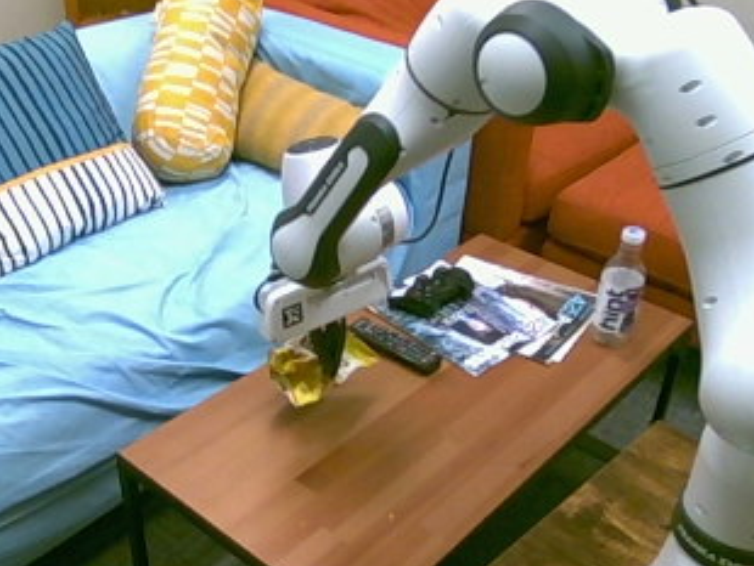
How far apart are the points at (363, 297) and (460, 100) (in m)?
0.430
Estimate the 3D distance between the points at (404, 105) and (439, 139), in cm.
4.8
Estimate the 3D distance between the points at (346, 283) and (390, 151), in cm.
34.8
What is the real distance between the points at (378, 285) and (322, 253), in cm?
26.7
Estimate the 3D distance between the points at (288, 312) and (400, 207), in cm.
21.5
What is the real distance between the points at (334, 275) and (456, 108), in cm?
24.2
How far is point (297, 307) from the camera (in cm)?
125.9
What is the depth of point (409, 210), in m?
1.143
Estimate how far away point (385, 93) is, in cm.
96.5
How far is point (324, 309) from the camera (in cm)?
128.2
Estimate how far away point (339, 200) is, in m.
1.020
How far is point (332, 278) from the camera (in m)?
1.086
